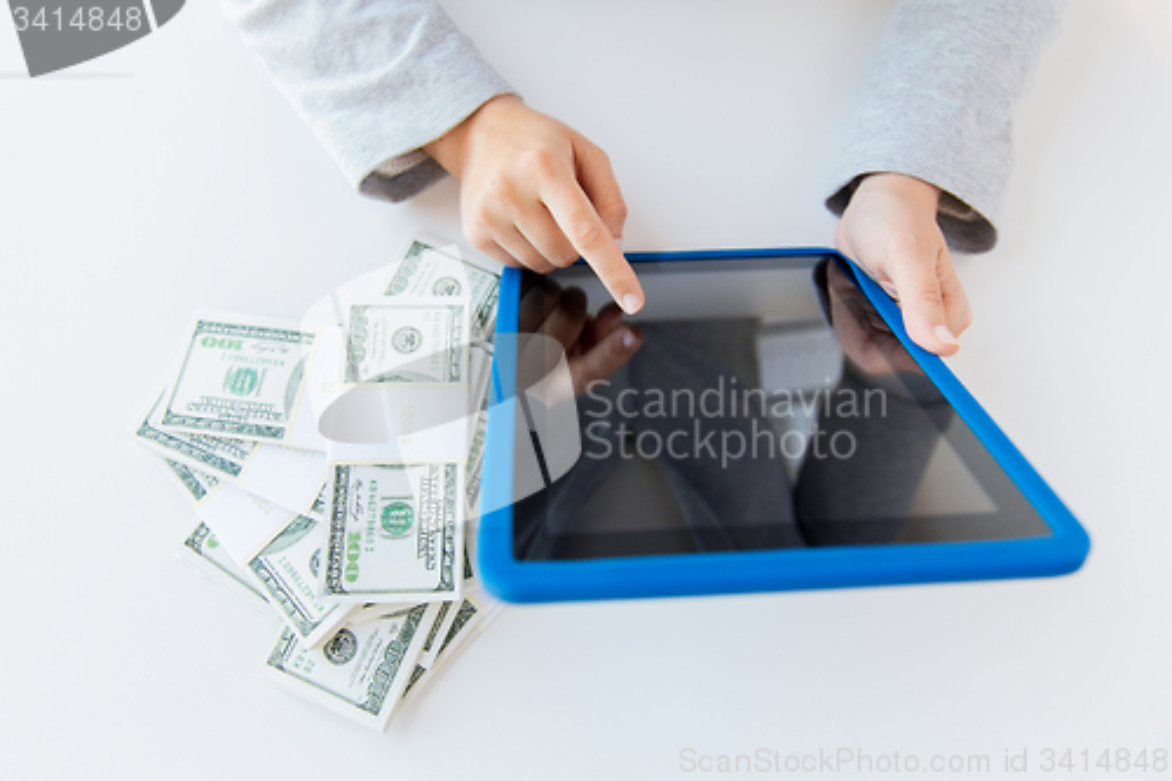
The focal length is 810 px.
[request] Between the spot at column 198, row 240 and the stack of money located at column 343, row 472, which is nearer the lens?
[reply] the stack of money located at column 343, row 472
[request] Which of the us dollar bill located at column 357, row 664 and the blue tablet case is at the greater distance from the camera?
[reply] the us dollar bill
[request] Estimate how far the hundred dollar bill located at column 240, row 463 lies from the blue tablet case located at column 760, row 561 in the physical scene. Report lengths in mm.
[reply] 292 mm
